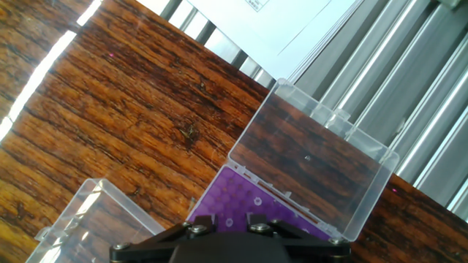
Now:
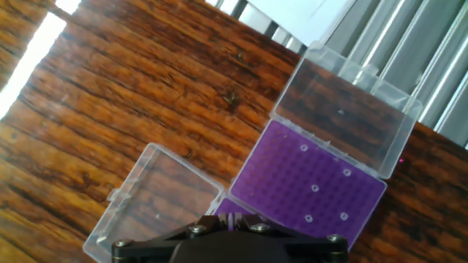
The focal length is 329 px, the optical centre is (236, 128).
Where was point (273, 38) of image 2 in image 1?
[240, 69]
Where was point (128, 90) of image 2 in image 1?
[75, 114]
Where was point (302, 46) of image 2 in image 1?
[272, 80]
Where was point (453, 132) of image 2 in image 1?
[434, 190]
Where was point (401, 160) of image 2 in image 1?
[372, 217]
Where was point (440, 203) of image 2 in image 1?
out of view
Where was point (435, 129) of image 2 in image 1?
[415, 185]
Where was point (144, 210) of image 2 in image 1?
[80, 251]
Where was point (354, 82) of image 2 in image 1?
[326, 125]
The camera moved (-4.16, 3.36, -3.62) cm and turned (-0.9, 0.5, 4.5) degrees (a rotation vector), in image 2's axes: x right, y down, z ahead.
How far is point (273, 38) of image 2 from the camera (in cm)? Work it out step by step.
Same point in image 1: (240, 69)
Lens distortion: small
Corrected for the turn = (240, 69) rotated by (0.9, -0.5, -4.5) degrees = (232, 64)
Parallax in x = 232 − 273 = -41 px
Pixels from centre = 232 − 236 = -4 px
Depth = (focal length × move right − pixels from centre × move ahead) ÷ parallax = (329 × (-4.16) − (-4) × (-3.62)) ÷ (-41) = (-1368.64 − 14.48) ÷ (-41) = -1383.12 ÷ (-41) = 33.7 cm
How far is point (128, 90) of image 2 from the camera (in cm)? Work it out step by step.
Same point in image 1: (75, 114)
Lens distortion: small
Corrected for the turn = (75, 114) rotated by (0.9, -0.5, -4.5) degrees = (71, 122)
Parallax in x = 71 − 128 = -57 px
Pixels from centre = 71 − 236 = -165 px
Depth = (focal length × move right − pixels from centre × move ahead) ÷ parallax = (329 × (-4.16) − (-165) × (-3.62)) ÷ (-57) = (-1368.64 − 597.3) ÷ (-57) = -1965.94 ÷ (-57) = 34.5 cm
